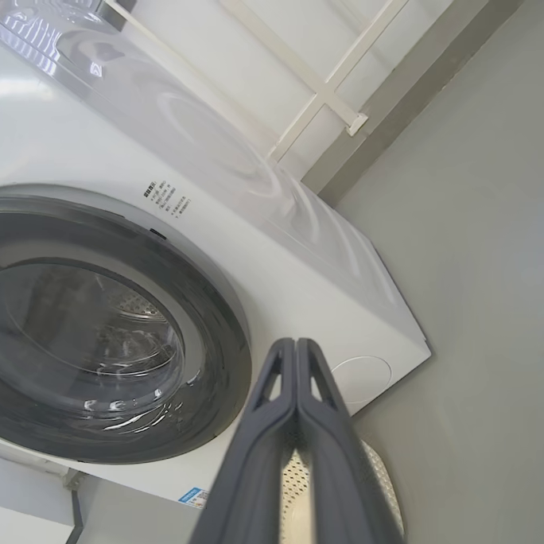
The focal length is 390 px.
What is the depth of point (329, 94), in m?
1.090
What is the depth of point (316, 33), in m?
1.083
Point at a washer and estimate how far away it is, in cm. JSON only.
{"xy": [65, 257], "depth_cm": 43.8}
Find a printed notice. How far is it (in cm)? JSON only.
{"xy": [161, 193], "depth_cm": 42.7}
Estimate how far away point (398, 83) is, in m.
1.118
